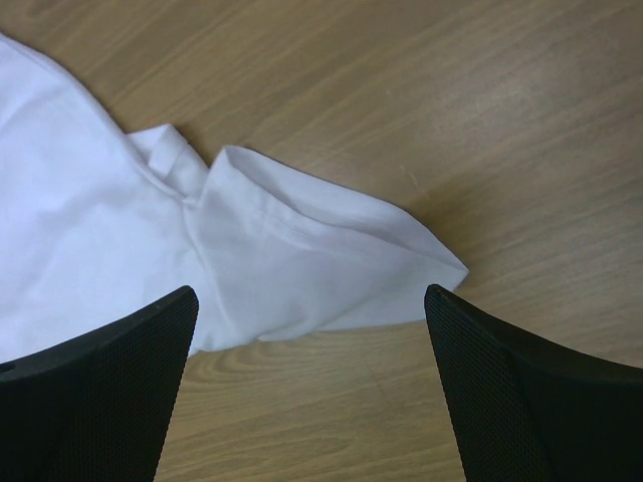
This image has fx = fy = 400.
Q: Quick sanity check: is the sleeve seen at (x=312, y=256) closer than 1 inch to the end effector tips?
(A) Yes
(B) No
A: (B) No
